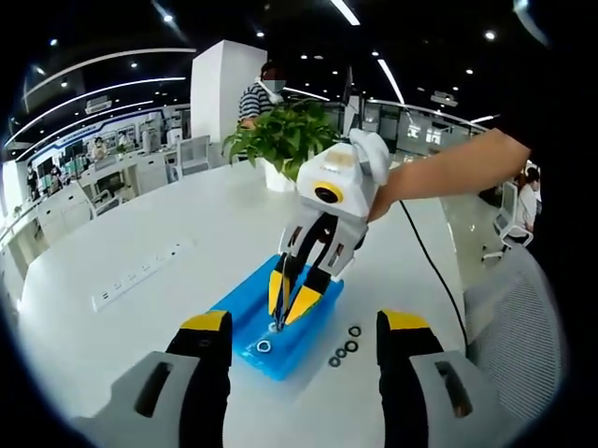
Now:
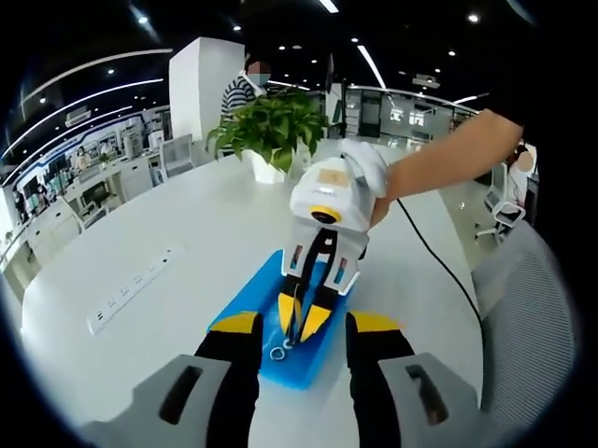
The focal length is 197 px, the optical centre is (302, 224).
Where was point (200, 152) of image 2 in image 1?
[216, 154]
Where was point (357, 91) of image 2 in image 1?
[376, 106]
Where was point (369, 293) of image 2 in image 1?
[359, 302]
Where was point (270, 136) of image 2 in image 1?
[283, 147]
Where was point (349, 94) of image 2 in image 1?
[368, 108]
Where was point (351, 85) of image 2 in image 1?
[371, 99]
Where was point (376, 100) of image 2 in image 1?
[394, 115]
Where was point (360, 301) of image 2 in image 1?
[349, 308]
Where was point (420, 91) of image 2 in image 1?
[438, 108]
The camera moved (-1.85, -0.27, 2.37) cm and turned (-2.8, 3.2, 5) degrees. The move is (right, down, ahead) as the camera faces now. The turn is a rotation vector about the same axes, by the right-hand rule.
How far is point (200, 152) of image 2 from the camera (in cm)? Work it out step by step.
In image 1: (216, 154)
Lens distortion: too large to triangulate
Estimated depth ≈ 241.0 cm
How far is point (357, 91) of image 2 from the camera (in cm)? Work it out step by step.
In image 1: (376, 106)
Lens distortion: too large to triangulate
Estimated depth ≈ 479.0 cm
